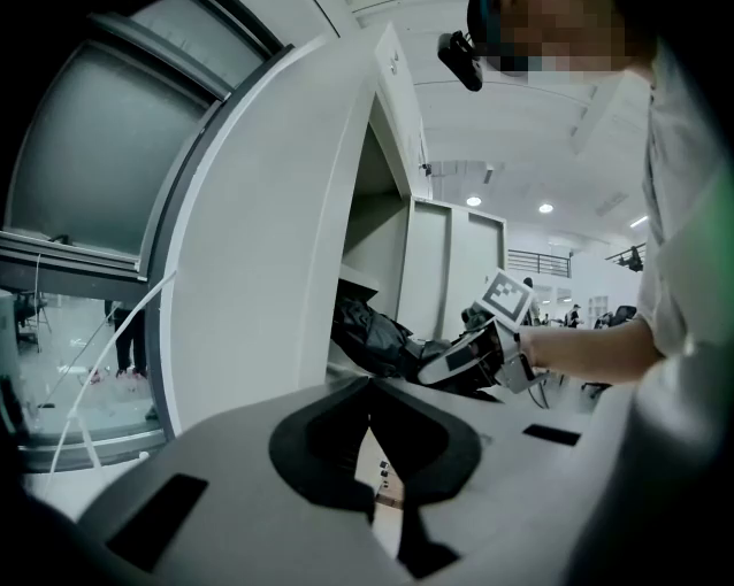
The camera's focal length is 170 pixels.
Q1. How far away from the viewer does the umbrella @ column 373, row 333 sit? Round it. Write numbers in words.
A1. twenty-three centimetres

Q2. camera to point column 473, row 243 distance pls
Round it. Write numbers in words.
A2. thirty-six centimetres

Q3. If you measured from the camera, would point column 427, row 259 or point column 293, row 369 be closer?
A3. point column 293, row 369

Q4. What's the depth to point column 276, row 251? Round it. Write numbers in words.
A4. ten centimetres

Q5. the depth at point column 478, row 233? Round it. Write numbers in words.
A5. thirty-six centimetres

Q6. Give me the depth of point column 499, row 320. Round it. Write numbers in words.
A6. eighteen centimetres

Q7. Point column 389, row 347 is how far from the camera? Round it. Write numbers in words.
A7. twenty-two centimetres

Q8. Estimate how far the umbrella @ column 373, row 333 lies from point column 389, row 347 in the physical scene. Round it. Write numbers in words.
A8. three centimetres

